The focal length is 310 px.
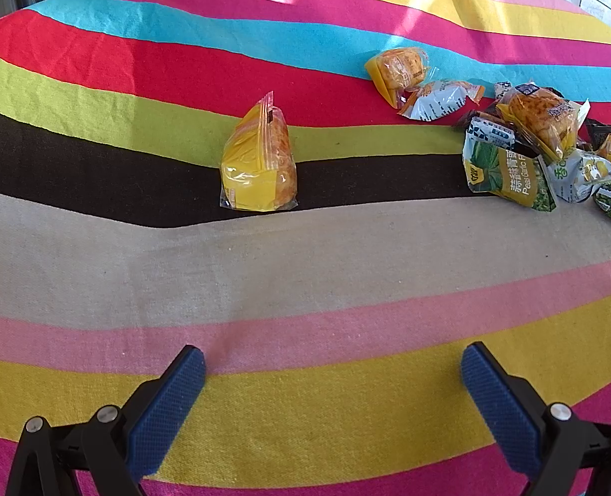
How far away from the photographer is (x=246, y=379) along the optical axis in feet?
0.357

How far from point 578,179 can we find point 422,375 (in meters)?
0.158

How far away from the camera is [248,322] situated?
12.4cm

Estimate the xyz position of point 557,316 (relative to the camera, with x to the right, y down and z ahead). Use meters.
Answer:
(0.120, 0.032, 0.109)

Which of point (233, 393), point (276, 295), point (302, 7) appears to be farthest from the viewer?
point (302, 7)

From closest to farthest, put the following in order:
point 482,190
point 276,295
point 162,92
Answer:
point 276,295 → point 482,190 → point 162,92

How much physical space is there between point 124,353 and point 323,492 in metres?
0.102

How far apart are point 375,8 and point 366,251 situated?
0.875 ft

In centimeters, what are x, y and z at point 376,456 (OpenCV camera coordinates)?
(2.3, 7.2, 8.6)

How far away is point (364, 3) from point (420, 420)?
1.122 ft

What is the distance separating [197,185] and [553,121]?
0.779ft

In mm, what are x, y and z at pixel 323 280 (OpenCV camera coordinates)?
(8, 14, 135)

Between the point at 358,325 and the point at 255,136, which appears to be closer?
the point at 358,325

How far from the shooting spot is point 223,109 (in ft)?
0.645

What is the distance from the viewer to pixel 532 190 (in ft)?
0.470

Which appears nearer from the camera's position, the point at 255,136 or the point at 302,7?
the point at 255,136

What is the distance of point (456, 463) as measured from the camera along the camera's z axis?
0.080 m

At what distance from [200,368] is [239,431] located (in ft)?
0.093

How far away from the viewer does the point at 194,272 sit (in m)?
0.143

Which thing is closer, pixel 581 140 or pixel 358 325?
pixel 358 325

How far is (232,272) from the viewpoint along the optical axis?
141 mm

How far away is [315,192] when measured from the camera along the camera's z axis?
6.75 inches

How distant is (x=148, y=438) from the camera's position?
64 millimetres
